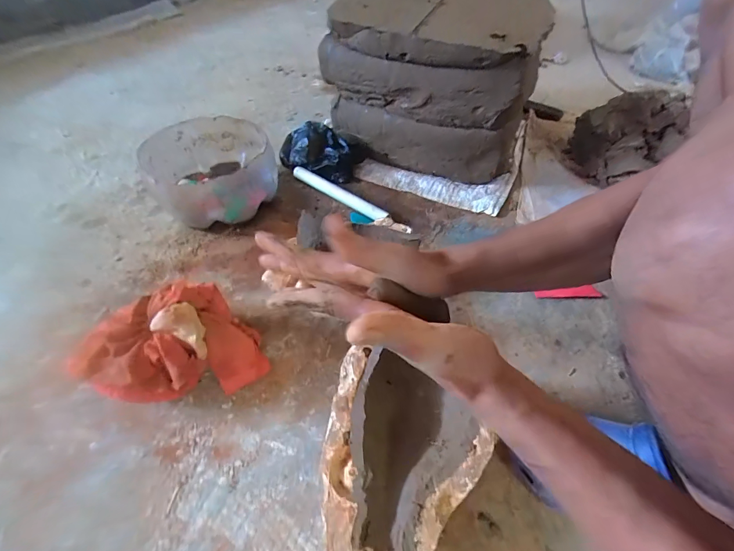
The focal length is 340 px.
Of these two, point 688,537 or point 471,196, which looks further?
point 471,196

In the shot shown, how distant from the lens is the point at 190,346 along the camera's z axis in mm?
435

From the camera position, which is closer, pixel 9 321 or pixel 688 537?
pixel 688 537

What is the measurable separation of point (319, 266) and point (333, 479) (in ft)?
0.786

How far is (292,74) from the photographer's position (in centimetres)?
116.6

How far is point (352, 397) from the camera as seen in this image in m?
0.405

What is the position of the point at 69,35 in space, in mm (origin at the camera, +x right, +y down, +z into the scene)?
(-1273, -1032, 1517)

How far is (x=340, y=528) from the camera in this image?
0.344 meters

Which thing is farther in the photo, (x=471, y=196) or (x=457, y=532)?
(x=471, y=196)

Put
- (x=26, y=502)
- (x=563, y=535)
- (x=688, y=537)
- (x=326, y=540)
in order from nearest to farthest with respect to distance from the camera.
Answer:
(x=688, y=537)
(x=326, y=540)
(x=563, y=535)
(x=26, y=502)

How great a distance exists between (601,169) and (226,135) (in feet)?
2.678

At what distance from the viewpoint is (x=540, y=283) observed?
1.035 feet

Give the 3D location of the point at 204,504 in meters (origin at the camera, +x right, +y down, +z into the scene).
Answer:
(-0.192, 0.272, 0.414)

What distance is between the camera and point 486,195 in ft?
2.429

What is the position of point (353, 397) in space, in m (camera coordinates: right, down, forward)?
(-0.015, 0.143, 0.404)

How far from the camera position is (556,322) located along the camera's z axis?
0.551m

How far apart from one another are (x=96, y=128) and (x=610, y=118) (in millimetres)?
1290

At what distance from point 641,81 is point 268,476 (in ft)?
4.896

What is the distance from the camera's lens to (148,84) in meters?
1.108

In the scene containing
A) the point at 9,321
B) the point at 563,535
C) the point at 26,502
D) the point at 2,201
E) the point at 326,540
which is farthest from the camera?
the point at 2,201

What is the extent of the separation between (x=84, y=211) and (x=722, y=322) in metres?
0.947

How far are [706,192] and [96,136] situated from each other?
120.7 cm

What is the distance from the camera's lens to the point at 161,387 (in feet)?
1.398
